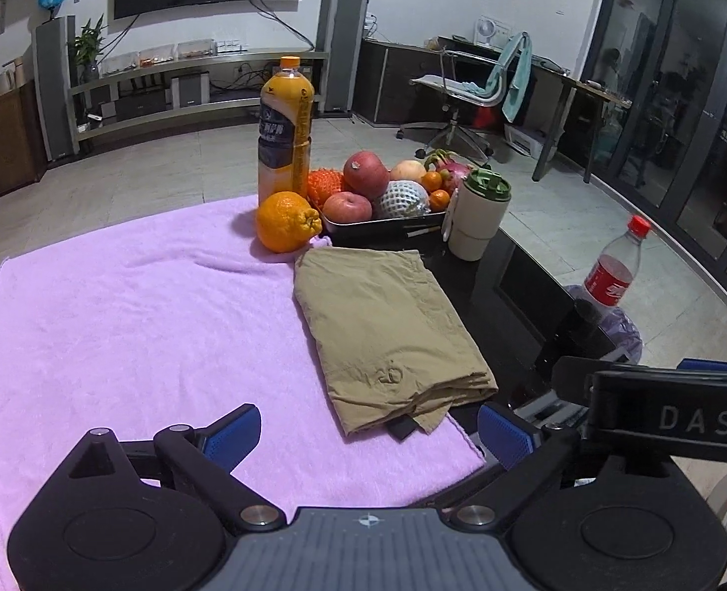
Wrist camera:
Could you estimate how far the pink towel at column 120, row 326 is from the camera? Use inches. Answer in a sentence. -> The range from the camera to the pink towel at column 120, row 326 is 16.9 in.
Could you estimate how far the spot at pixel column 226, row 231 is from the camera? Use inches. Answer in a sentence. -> The range from the camera to the spot at pixel column 226, row 231 is 23.9 in.
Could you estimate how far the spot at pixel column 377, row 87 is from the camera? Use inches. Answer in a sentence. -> The range from the camera to the spot at pixel column 377, row 87 is 83.1 in.
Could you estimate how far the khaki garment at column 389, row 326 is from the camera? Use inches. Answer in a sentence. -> The range from the camera to the khaki garment at column 389, row 326 is 17.9 in.
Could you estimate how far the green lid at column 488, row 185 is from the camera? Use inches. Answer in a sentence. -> The range from the camera to the green lid at column 488, row 185 is 21.4 in.
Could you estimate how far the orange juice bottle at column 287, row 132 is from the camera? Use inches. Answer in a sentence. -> The range from the camera to the orange juice bottle at column 287, row 132 is 20.6 in.
